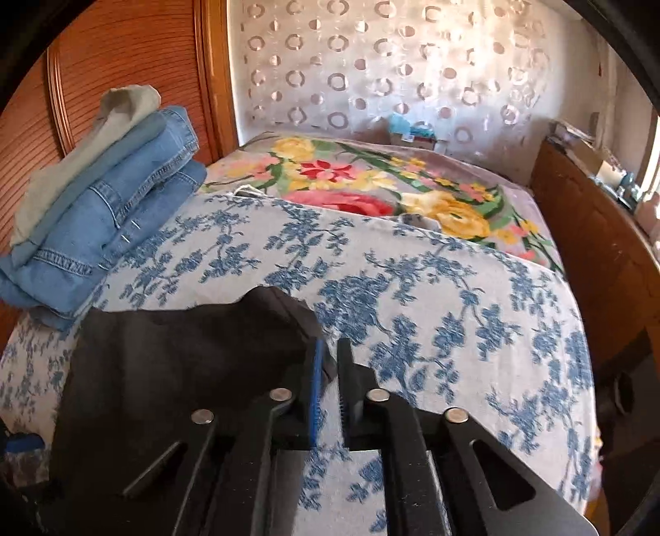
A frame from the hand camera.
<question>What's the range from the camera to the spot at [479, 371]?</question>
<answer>About 14.6 centimetres.</answer>
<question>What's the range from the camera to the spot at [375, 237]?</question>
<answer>About 23.2 centimetres.</answer>
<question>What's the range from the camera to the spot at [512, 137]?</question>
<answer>About 124.2 centimetres.</answer>
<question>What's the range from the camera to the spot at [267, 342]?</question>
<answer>About 14.0 centimetres.</answer>
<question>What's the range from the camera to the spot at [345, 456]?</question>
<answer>About 11.6 centimetres.</answer>
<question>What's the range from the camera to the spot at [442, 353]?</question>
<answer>About 15.6 centimetres.</answer>
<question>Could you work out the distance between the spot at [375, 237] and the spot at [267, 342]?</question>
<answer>About 14.3 centimetres.</answer>
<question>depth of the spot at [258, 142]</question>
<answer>About 110.9 centimetres.</answer>
